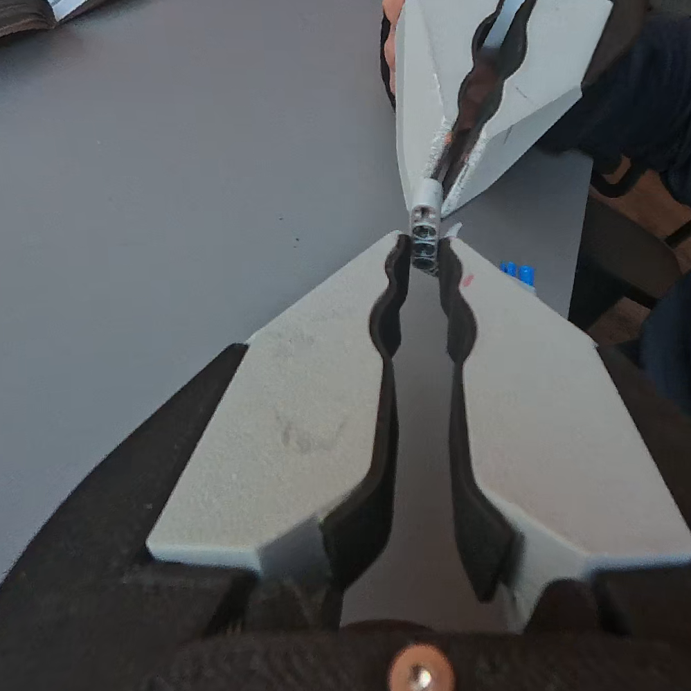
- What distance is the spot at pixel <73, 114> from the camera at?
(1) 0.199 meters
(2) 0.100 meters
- 1
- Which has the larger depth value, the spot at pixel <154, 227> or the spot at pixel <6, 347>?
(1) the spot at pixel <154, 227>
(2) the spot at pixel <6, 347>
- 1
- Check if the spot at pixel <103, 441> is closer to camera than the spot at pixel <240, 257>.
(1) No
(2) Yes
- 2
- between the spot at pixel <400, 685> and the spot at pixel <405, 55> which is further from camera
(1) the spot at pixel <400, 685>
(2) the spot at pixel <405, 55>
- 2
